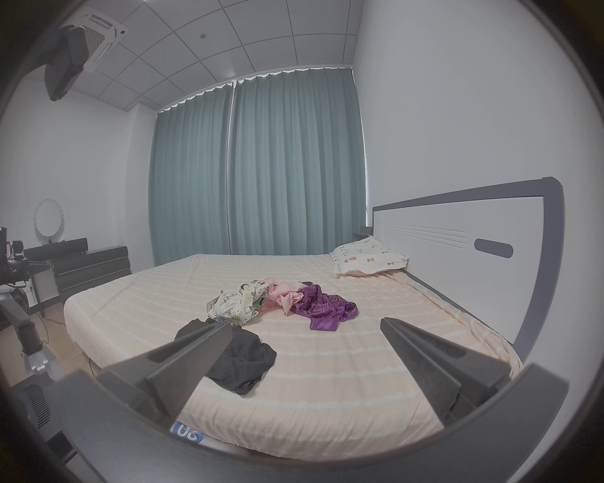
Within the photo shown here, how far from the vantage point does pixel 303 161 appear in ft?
5.926

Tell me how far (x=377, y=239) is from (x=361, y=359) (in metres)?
1.218

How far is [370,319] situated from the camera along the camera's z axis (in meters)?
0.517

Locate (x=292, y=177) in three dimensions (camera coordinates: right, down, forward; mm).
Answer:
(-109, -759, 1847)

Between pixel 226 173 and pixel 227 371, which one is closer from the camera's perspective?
pixel 227 371

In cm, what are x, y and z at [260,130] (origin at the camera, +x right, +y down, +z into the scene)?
(-51.6, -141.5, 178.5)

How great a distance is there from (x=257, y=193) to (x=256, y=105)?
4.052 feet

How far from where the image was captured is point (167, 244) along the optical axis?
83.40 inches

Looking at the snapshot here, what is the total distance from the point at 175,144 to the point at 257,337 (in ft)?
9.668

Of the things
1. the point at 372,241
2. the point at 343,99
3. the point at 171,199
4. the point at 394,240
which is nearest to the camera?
the point at 394,240

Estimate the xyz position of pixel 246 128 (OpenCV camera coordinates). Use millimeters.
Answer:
(-716, -1466, 1793)

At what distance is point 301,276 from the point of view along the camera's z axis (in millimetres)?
1001

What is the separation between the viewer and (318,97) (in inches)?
65.51

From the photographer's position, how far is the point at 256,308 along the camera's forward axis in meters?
0.599

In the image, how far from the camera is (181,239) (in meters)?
2.086

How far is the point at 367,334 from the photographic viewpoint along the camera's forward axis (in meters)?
0.437

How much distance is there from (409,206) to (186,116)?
3172 mm

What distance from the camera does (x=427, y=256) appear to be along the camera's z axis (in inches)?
26.74

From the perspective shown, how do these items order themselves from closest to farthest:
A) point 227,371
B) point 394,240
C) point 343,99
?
1. point 227,371
2. point 394,240
3. point 343,99

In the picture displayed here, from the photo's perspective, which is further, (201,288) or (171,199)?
(171,199)

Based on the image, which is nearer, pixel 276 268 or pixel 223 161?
pixel 276 268

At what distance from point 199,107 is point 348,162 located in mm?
2401

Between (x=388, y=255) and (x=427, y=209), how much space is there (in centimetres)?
38.0
